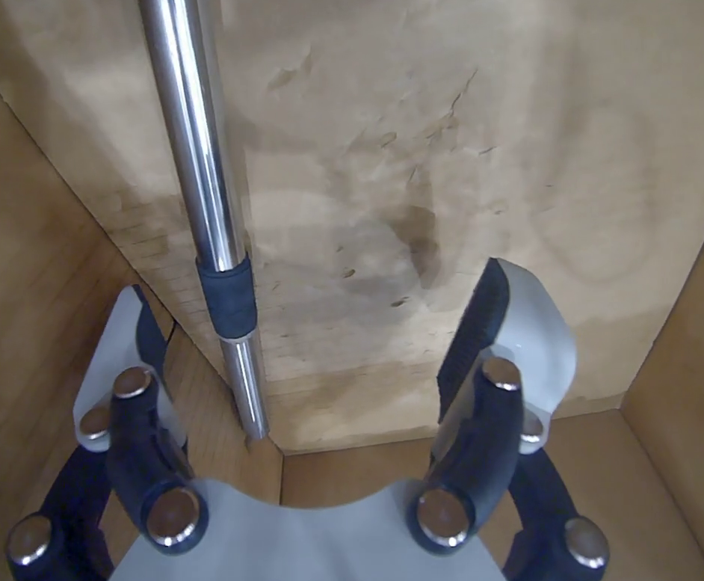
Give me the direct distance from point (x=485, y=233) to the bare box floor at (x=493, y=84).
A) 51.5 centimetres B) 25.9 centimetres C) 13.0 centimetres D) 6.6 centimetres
D) 6.6 centimetres
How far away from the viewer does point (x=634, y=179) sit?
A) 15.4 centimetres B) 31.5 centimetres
A) 15.4 centimetres
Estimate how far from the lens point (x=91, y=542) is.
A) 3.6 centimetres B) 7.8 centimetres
B) 7.8 centimetres
